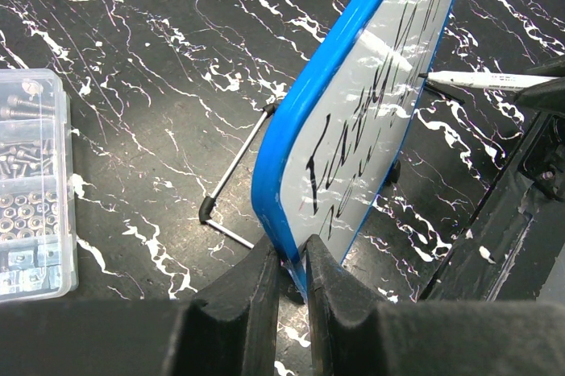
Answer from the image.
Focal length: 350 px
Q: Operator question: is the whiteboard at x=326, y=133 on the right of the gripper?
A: yes
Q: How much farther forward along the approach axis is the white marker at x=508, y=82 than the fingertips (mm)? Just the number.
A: 122
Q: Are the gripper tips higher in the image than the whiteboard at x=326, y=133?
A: no
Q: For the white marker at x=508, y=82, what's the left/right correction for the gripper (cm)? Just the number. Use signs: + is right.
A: 14
